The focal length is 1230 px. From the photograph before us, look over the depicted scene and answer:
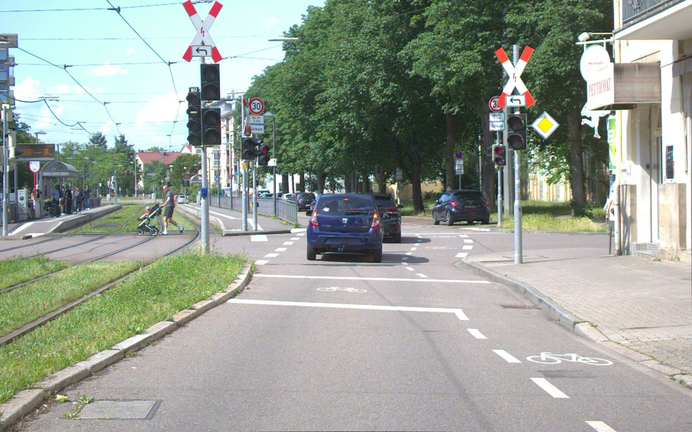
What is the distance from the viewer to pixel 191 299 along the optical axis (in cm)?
1513

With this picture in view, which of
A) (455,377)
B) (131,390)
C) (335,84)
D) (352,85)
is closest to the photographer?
(131,390)

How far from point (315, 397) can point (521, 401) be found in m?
1.58

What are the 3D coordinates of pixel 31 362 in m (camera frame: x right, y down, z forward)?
(-2.54, 1.22, 10.06)

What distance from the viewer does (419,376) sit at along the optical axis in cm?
1034

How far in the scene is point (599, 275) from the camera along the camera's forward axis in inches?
826

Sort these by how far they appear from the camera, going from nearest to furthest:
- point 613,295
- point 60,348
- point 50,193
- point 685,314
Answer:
point 60,348 < point 685,314 < point 613,295 < point 50,193

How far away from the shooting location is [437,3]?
182 ft

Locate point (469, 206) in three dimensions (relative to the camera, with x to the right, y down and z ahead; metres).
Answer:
(5.05, -0.19, 49.47)

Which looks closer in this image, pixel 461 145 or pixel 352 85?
pixel 352 85

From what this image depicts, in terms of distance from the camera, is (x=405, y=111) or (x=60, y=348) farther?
(x=405, y=111)

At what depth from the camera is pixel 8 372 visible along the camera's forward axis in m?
9.57

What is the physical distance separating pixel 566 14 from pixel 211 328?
31.4 m

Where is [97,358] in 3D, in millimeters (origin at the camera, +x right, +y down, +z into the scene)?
(-2061, 1220, 10340)

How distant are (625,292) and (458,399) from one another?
934 centimetres

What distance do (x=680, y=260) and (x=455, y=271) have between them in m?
4.29

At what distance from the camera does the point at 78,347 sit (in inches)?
429

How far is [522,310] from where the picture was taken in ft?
54.7

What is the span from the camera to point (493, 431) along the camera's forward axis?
7.96 m

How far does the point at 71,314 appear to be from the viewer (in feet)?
46.9

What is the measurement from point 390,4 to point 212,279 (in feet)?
127

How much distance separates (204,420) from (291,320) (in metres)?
6.50

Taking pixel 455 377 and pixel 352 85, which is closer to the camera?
pixel 455 377
